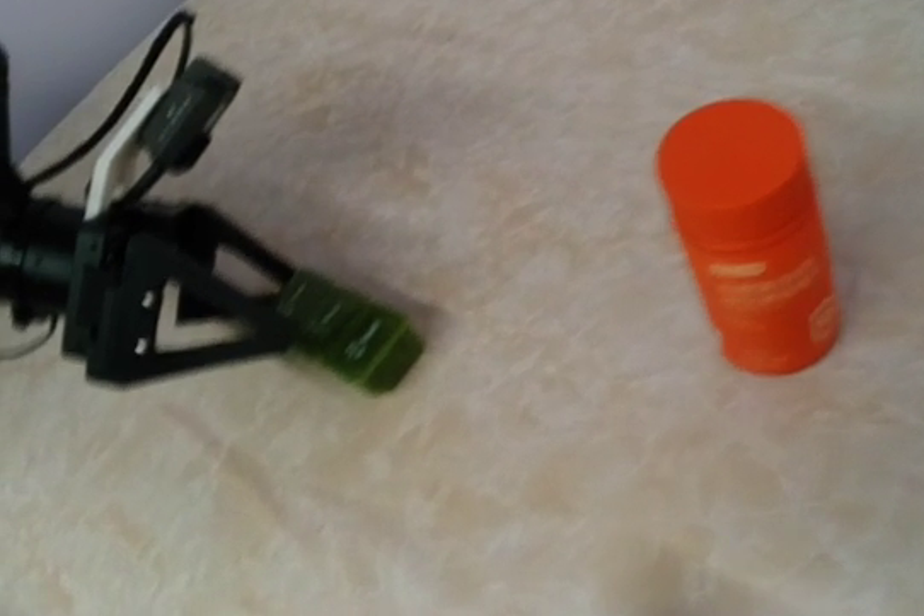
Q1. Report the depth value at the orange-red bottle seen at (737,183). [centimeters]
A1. Approx. 27.4 centimeters

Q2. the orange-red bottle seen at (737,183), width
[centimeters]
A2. Approx. 4.7 centimeters

